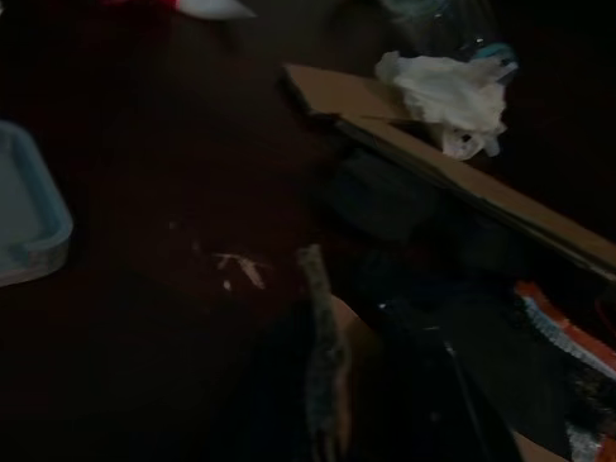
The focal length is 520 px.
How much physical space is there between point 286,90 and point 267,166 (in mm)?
66

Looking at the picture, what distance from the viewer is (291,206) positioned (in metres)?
0.20

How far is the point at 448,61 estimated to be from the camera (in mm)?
285

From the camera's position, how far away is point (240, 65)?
0.25 metres

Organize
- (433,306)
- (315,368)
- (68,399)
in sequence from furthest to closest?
(433,306)
(68,399)
(315,368)

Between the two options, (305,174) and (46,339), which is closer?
(46,339)

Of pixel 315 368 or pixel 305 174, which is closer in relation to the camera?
pixel 315 368

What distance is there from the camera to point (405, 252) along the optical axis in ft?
0.65

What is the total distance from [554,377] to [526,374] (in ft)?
0.04

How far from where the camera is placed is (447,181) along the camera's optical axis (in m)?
0.20

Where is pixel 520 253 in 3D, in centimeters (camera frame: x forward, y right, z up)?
(20.4, 8.4, -0.9)

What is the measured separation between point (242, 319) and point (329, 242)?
0.184 feet

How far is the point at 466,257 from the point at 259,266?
0.08m

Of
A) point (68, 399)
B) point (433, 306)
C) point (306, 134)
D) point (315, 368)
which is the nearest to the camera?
point (315, 368)

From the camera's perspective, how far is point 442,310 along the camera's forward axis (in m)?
0.17

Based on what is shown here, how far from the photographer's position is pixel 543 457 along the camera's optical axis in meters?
0.13

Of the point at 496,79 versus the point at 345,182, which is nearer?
the point at 345,182

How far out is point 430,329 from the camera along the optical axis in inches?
3.65

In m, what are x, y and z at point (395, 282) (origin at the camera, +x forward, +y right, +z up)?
(0.168, 0.028, -0.017)

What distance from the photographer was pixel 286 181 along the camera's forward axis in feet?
0.68

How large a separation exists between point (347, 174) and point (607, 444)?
0.418 feet

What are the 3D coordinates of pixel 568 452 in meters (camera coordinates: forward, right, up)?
(0.153, 0.078, -0.066)

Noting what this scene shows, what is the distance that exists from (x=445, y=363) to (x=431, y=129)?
21.1cm
